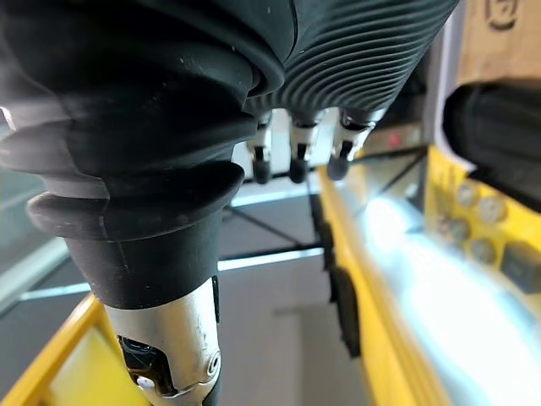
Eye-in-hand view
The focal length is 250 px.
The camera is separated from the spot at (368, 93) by 0.112 m.
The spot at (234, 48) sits 0.063 m from the camera.
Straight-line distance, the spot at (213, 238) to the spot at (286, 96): 0.069 m.
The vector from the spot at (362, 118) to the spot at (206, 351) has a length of 0.136 m.
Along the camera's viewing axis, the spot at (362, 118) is 0.143 m out.
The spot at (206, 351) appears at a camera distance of 0.075 m.
